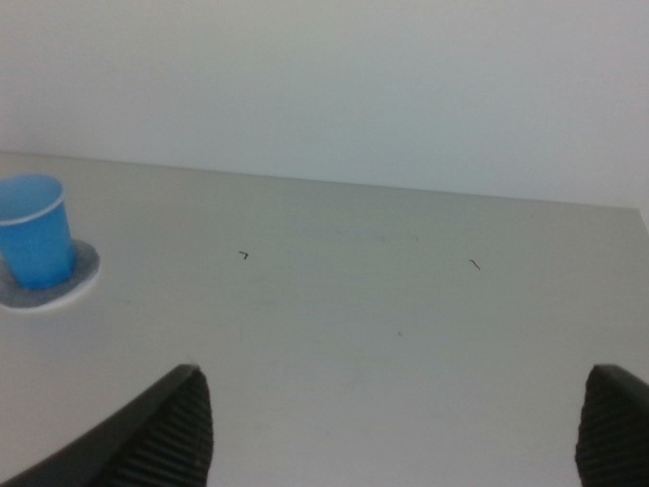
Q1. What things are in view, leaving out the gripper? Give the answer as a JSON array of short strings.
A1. ["blue cup", "round grey and white disc", "table", "wall"]

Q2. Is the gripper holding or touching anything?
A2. No, the gripper is open and isn't holding anything.

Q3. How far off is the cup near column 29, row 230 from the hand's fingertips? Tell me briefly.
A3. Around 434 mm, I'd say.

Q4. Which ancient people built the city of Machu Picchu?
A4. The Inca

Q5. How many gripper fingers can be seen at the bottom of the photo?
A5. Two fingers

